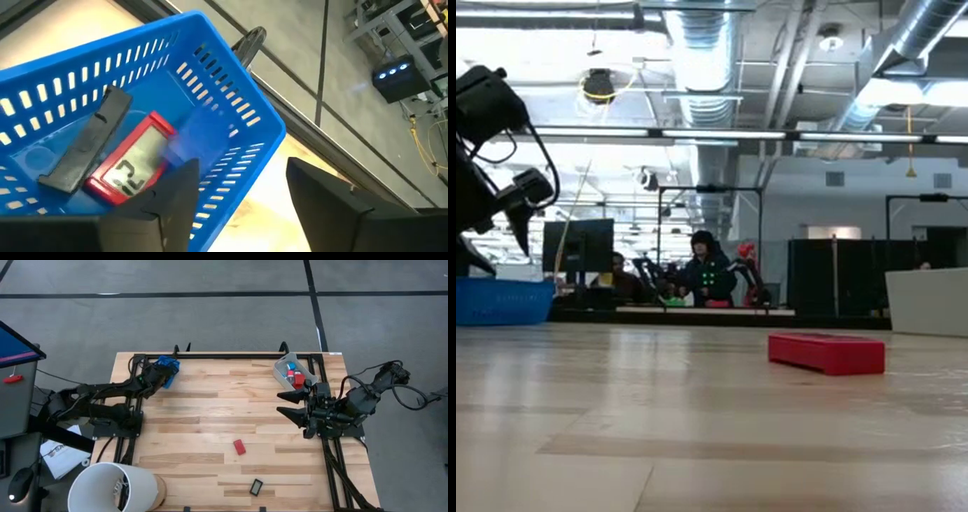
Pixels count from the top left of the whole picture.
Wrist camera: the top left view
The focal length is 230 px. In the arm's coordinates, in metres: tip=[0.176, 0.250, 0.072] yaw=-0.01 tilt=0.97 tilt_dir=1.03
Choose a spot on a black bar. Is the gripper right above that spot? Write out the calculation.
Black bar: at (87, 143)
Going straight down, the gripper lands at: (175, 191)
Gap right in the picture ≈ -0.064 m
Gap up in the picture ≈ 0.012 m
Picture right, in the arm's axes = (cos(yaw), sin(yaw)) = (cos(-0.01), sin(-0.01)) = (1.000, -0.010)
Picture up, in the arm's axes = (-sin(yaw), cos(yaw)) = (0.010, 1.000)
Move = gap right × picture right + gap up × picture up = -0.064 × (1.000, -0.010) + 0.012 × (0.010, 1.000) = (-0.064, 0.013) m
Target = tip + move = (0.176, 0.250) + (-0.064, 0.013) = (0.112, 0.263) m
Length of the move = √((-0.064)² + 0.013²) = 0.065 m
Lined up (within 0.02 m)? 0.065 ≥ 0.02, so no
